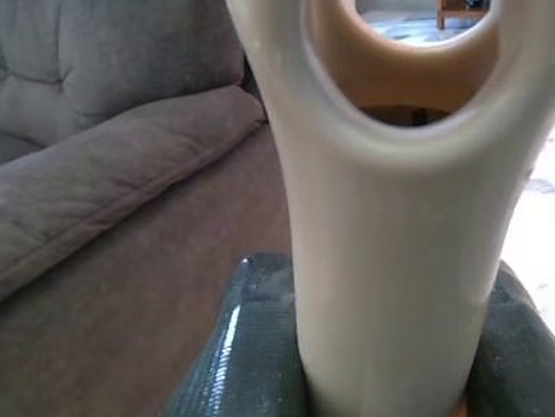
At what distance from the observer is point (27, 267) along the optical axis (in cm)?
66.6

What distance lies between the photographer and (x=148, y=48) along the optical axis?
0.856 m

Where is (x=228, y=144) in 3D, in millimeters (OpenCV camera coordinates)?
(-71, -92, 858)

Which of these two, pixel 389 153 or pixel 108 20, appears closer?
pixel 389 153

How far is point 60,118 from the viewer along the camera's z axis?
102.6cm

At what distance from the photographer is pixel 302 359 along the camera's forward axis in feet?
0.209

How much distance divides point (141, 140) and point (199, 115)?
9.2 centimetres

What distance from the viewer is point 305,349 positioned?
2.46 inches

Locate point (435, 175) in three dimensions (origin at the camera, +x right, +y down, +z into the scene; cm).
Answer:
(1.9, -0.4, 6.7)

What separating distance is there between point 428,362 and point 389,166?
0.023 meters

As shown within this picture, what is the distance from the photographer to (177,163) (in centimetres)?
80.7

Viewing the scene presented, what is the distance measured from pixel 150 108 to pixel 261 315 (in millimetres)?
822

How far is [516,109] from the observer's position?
0.067 metres

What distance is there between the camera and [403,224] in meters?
0.069

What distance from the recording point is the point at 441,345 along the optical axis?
0.191ft

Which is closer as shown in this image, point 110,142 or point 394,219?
point 394,219

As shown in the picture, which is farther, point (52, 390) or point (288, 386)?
point (52, 390)

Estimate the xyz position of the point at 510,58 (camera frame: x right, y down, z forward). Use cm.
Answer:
(2.8, -1.8, 6.7)

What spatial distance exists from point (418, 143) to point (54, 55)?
1.049m
